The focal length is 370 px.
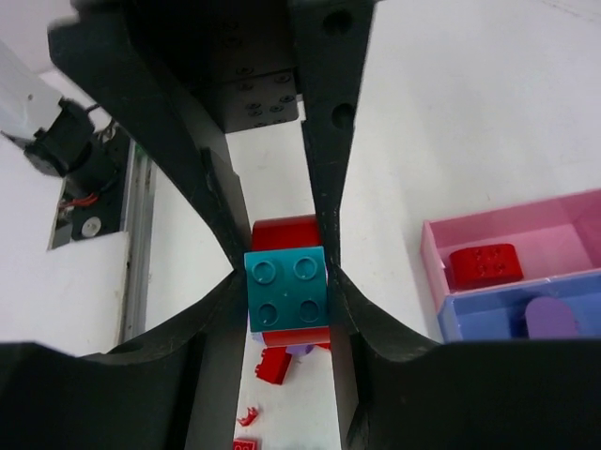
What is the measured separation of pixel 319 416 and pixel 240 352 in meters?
0.28

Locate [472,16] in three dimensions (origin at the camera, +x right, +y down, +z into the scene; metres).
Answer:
(0.256, -0.318, 0.551)

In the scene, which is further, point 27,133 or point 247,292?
point 27,133

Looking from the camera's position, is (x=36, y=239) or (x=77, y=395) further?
(x=36, y=239)

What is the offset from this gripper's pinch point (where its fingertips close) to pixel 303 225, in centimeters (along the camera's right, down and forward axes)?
(0.6, -2.0, 2.7)

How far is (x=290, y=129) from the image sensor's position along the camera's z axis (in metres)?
0.53

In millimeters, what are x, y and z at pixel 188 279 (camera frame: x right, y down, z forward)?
(-141, 65, 458)

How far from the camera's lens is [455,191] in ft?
1.42

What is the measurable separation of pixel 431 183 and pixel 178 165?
1.231 ft

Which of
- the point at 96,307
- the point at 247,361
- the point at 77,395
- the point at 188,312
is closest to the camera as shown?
the point at 77,395

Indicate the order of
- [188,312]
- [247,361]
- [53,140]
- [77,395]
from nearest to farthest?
[77,395], [188,312], [247,361], [53,140]

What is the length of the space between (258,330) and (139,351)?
0.08m

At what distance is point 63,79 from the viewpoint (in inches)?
27.32

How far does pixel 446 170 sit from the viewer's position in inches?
17.65

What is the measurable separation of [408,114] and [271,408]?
1.299ft

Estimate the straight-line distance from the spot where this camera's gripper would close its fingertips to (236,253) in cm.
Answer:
2.5

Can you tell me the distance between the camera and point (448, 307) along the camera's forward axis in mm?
313

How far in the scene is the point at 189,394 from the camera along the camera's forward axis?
6.9 cm

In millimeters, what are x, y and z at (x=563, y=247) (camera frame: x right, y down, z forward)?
(269, 20, 377)

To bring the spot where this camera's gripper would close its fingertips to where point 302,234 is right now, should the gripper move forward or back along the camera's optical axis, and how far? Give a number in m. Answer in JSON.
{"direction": "forward", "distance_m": 0.023}

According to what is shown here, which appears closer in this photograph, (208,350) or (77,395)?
(77,395)

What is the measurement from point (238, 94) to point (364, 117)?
394mm

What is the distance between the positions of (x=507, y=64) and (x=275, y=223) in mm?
484

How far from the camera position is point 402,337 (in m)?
0.08

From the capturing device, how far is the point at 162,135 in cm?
11.7

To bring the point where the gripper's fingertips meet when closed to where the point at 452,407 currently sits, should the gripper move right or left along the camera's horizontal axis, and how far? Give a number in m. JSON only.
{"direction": "right", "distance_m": 0.020}

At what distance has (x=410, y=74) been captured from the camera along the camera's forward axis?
1.727 feet
